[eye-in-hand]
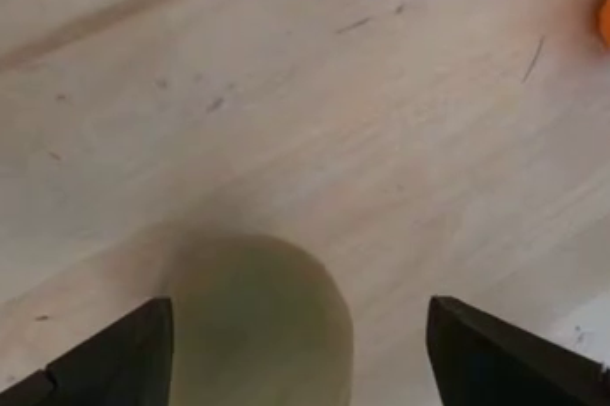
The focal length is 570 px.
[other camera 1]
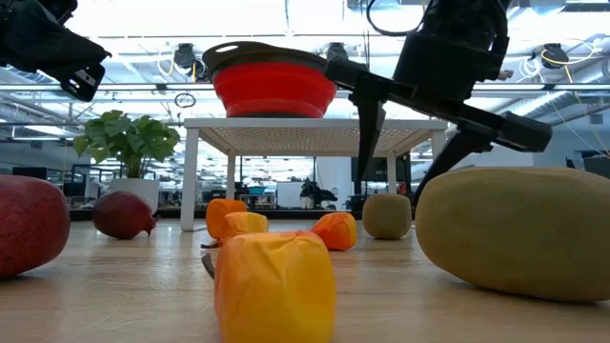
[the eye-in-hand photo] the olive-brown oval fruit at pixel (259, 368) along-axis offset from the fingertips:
1.7 cm.
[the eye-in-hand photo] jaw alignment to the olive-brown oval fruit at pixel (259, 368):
0.7 cm to the left and 2.3 cm down.
